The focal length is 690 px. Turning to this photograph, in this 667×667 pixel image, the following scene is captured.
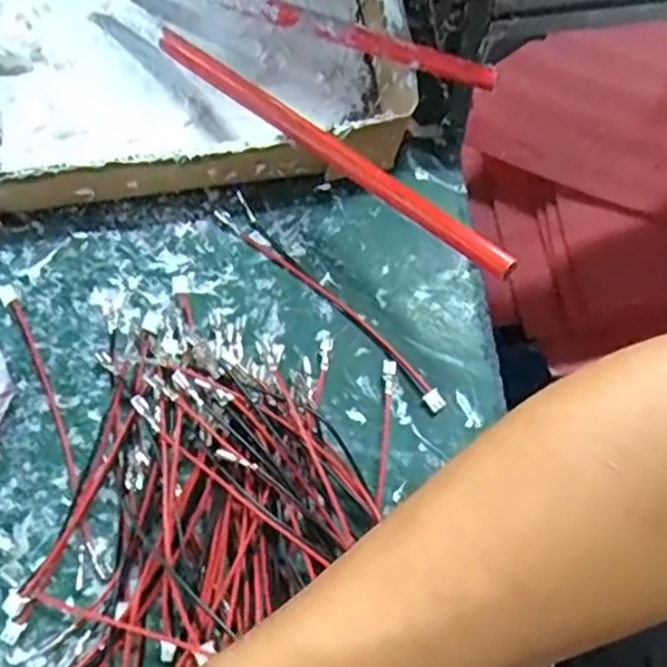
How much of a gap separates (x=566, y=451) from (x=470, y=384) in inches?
4.29

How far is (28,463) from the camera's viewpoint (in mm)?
292

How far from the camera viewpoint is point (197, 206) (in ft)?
1.079

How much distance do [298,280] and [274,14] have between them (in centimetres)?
12.8

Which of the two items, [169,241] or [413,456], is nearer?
[413,456]

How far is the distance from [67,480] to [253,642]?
13.7cm

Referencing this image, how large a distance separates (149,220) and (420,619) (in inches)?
8.82

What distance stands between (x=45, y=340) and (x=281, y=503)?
0.429ft

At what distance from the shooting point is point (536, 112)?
2.756 ft

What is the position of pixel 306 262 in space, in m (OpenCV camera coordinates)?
(-0.012, -0.033, 0.318)

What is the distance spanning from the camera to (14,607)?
0.866 feet

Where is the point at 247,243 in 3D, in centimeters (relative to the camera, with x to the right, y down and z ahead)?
(-4.0, -4.2, 32.0)

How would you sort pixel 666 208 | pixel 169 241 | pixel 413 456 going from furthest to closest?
pixel 666 208 → pixel 169 241 → pixel 413 456

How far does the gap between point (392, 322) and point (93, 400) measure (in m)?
0.135

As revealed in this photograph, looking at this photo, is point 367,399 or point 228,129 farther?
point 228,129

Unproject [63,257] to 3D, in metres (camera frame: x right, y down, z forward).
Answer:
(-0.126, -0.035, 0.322)

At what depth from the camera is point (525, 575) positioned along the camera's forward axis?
182mm

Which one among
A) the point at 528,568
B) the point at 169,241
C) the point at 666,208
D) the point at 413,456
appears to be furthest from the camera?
the point at 666,208

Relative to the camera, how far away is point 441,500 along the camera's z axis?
19.5 centimetres

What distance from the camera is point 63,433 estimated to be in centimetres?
29.4

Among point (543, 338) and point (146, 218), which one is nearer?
point (146, 218)

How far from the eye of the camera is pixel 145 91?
0.349m

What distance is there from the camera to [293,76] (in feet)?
1.138
